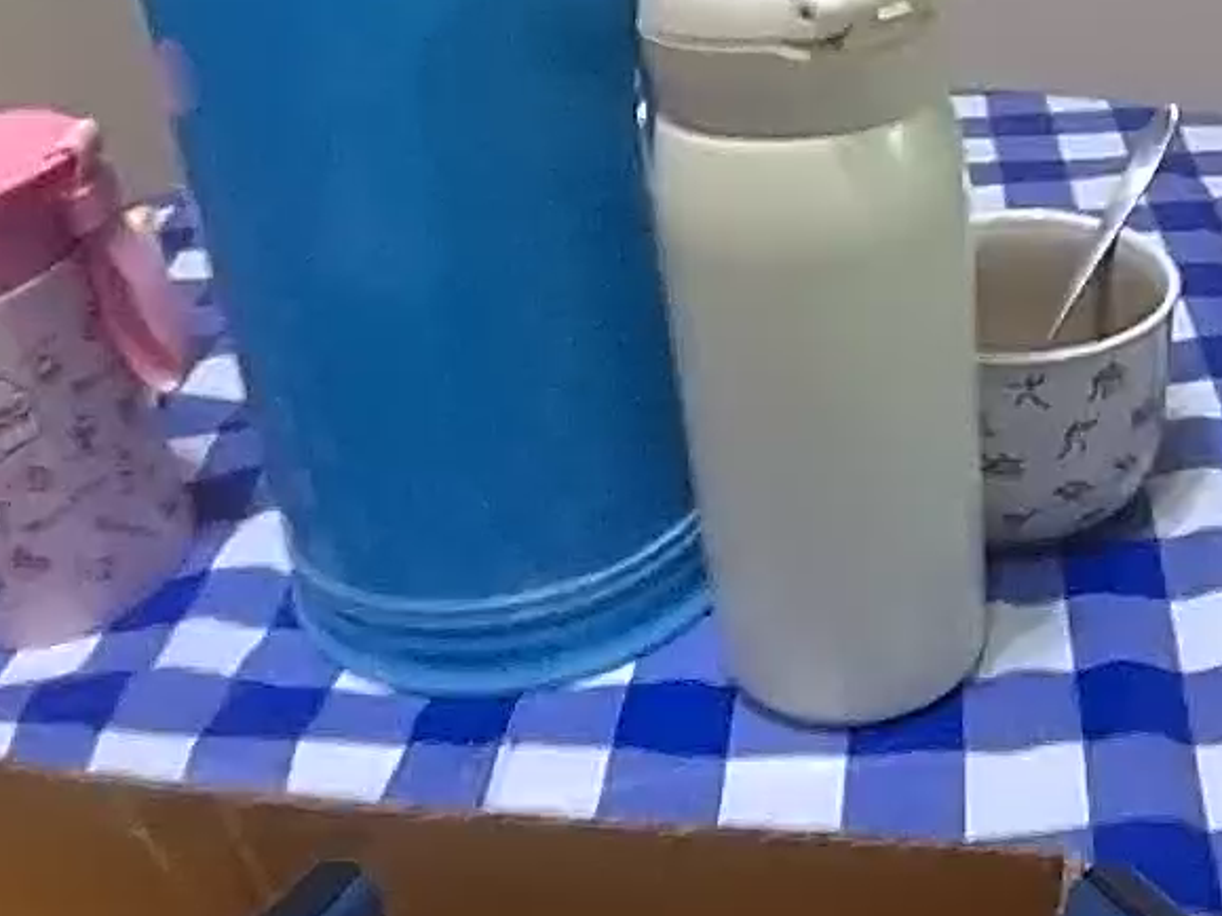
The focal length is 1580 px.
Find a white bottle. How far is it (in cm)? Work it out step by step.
Pixel: (813, 222)
Edge pixels: (671, 316), (969, 290)
Apparent size = √((969 − 671)² + (316 − 290)²) = 299 px
Physical size ≈ 6.3 cm
Depth = focal length × physical size ÷ apparent size = 1580 × 6.3 ÷ 299 = 33.3 cm
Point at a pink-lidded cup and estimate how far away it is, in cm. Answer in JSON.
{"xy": [5, 319], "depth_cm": 39.2}
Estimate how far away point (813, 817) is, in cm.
35.0
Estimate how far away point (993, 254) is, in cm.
43.7
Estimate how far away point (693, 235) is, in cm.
31.8
